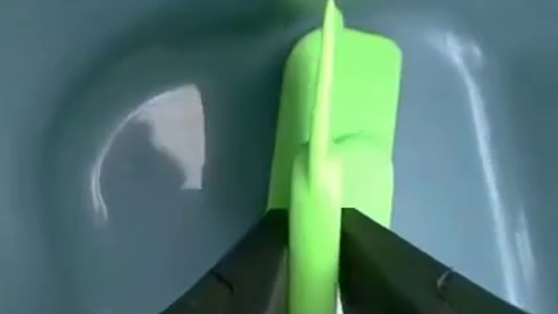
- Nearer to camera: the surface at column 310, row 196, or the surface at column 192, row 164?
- Going with the surface at column 310, row 196.
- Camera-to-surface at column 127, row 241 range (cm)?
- Maybe 11.4 cm.
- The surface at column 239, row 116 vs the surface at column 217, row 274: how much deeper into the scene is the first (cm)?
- The surface at column 239, row 116 is farther by 5.6 cm.
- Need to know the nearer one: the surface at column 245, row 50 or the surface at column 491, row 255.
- The surface at column 245, row 50 is closer.
